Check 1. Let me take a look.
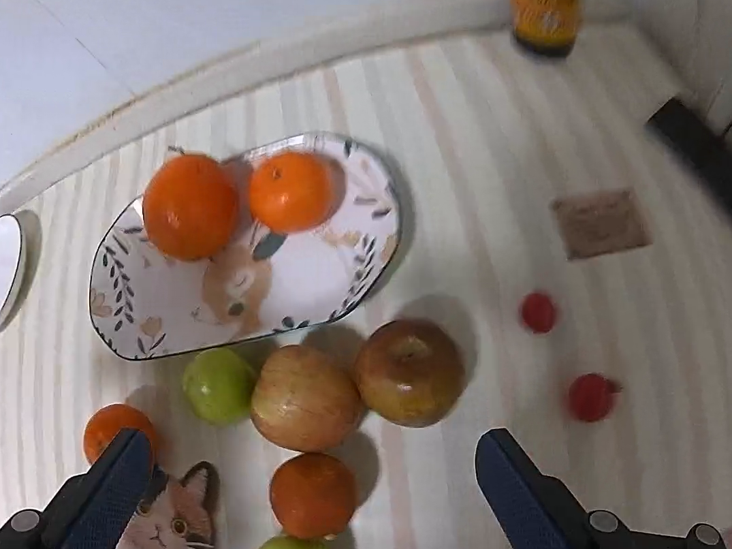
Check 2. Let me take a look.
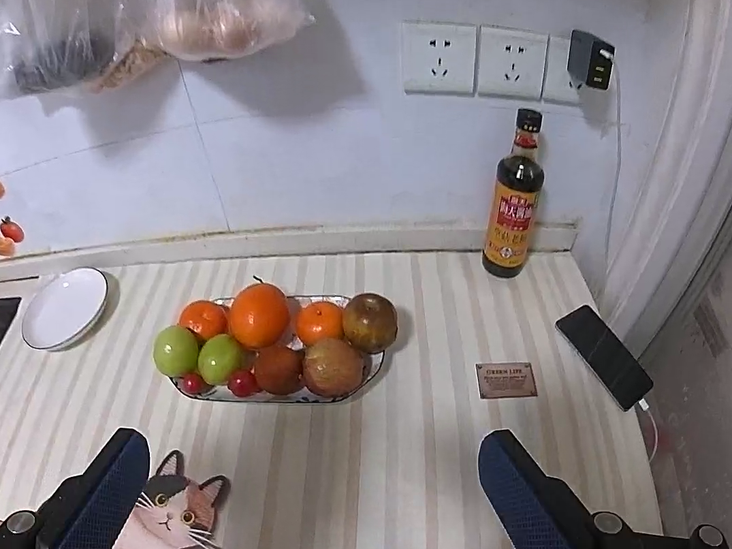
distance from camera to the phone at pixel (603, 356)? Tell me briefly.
45.2 centimeters or so.

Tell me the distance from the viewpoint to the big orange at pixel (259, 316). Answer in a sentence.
It's about 48.6 centimeters away.

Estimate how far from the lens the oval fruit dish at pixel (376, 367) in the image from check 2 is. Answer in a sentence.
It's about 47.3 centimeters away.

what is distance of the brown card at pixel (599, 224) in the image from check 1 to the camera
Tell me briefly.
25.1 centimeters, roughly.

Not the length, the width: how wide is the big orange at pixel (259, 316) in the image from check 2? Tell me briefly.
7.6 centimeters or so.

